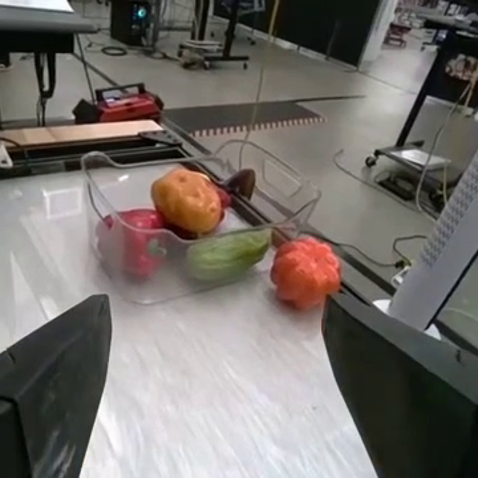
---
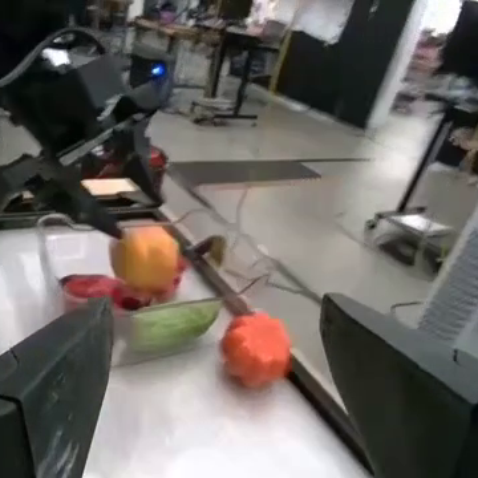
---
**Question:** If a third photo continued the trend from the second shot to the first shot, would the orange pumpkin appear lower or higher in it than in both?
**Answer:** higher

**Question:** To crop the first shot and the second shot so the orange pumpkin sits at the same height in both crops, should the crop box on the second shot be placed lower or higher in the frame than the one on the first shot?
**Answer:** lower

